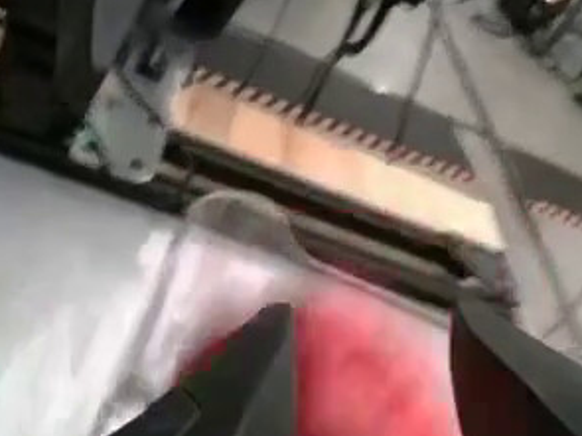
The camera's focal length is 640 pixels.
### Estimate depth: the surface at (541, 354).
around 3.2 in

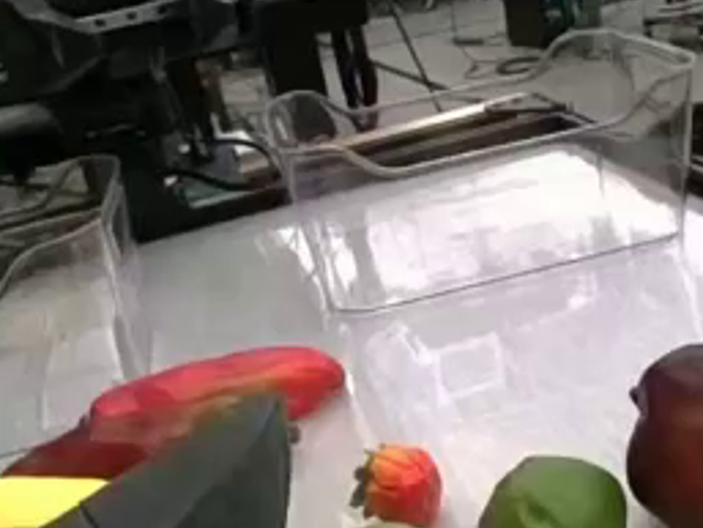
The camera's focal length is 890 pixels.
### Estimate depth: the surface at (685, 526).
around 11.5 in

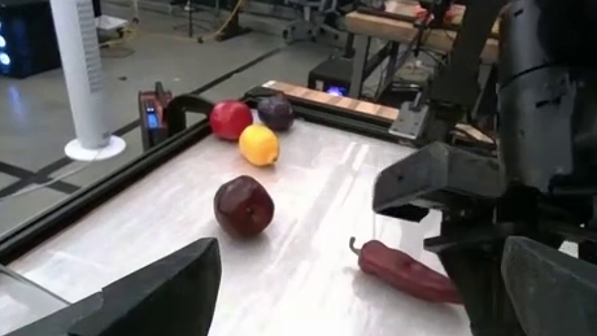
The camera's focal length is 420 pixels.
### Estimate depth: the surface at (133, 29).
around 176.6 in

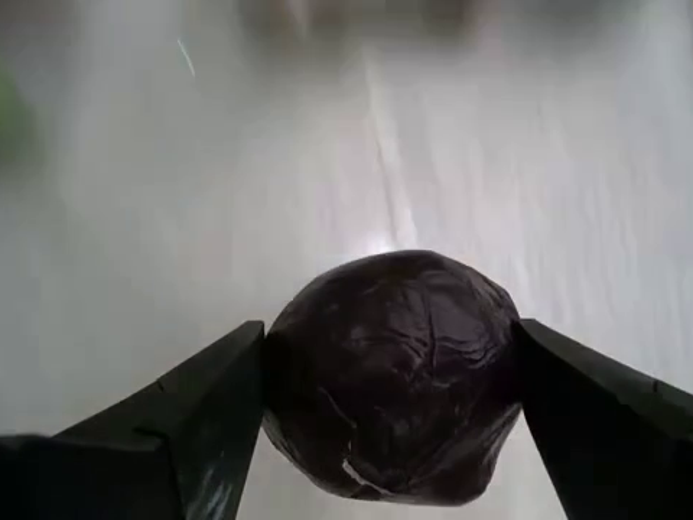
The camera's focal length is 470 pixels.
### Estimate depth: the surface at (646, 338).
around 9.5 in

